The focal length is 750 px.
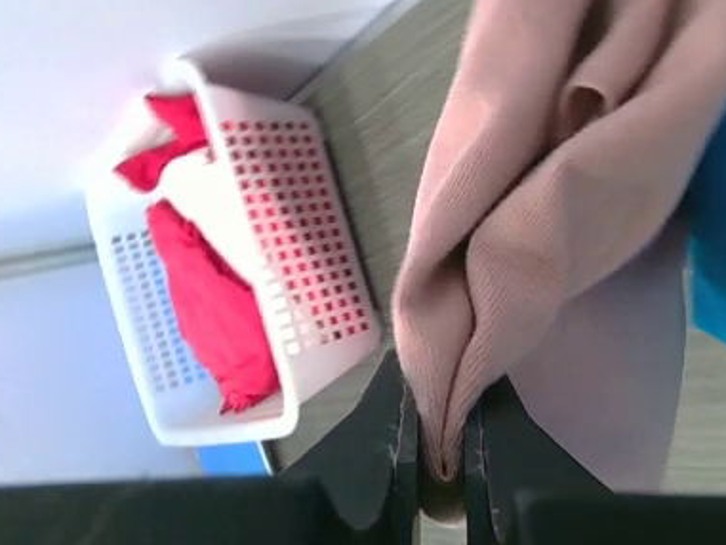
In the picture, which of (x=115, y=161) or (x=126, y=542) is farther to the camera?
(x=115, y=161)

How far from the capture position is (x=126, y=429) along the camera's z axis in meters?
0.995

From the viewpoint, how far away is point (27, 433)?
3.082 ft

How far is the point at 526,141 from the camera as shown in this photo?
0.115m

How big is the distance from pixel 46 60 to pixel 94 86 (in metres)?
0.060

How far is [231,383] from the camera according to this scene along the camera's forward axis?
638 mm

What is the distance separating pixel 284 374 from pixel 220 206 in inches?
5.93

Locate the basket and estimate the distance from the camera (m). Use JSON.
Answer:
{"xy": [223, 300], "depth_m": 0.591}

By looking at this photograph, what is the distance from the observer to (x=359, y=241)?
0.572 meters

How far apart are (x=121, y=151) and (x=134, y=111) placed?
0.080 m

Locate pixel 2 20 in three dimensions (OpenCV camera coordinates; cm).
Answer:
(-17.7, -12.6, 39.5)

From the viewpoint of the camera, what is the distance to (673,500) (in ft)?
0.107

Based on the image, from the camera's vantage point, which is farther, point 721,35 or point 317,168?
point 317,168

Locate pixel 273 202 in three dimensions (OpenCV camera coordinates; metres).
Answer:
(-0.059, -0.047, 0.522)

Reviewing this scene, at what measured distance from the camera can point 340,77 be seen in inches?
21.59

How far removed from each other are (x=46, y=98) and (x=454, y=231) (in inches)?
18.47

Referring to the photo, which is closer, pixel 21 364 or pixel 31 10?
pixel 31 10

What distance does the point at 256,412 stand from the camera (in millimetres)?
583
